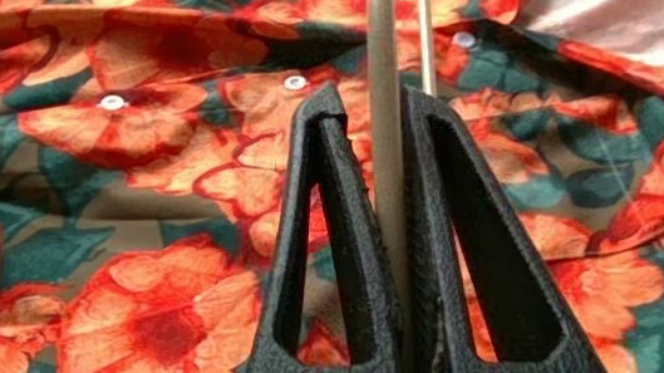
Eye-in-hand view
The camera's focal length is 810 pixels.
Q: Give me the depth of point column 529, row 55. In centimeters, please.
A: 45.8
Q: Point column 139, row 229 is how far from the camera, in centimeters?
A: 41.0
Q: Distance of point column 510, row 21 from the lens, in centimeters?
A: 47.2
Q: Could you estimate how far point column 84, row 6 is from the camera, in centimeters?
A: 49.5
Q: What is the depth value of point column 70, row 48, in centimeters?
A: 49.5
